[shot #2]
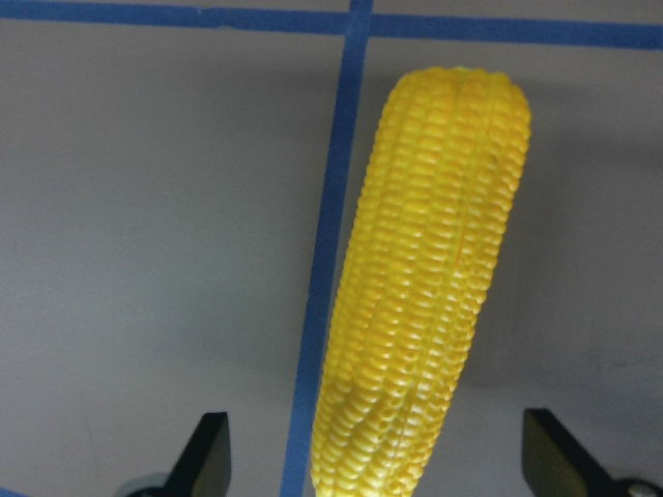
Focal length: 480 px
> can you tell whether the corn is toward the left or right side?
Right
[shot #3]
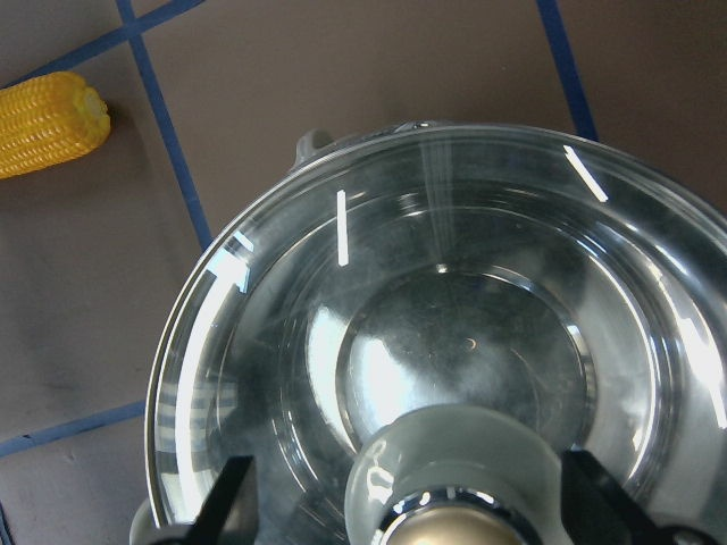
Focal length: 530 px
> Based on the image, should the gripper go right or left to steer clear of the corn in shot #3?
Right
